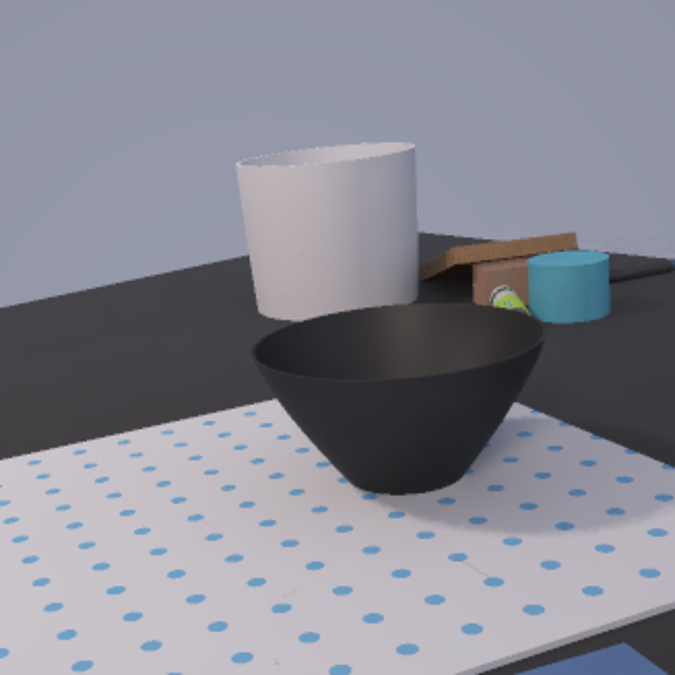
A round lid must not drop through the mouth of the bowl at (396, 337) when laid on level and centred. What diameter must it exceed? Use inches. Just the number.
5.0
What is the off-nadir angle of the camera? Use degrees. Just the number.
76
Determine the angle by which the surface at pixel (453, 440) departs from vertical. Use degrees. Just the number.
33
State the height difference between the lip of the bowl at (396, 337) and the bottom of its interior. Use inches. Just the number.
2.2
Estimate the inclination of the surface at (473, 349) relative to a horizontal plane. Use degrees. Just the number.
62
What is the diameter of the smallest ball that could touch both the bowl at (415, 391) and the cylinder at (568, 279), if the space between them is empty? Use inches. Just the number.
8.8
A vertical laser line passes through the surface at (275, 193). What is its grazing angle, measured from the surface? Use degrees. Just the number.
2
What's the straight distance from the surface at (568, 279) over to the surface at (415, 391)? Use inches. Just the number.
13.6
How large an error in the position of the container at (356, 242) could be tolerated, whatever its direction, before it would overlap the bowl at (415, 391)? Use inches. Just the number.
10.2
